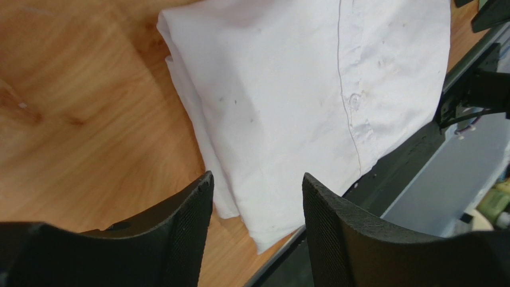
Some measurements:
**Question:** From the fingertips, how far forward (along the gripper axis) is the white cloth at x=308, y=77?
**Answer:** 9.1 centimetres

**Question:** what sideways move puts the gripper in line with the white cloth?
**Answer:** 4.0 centimetres right

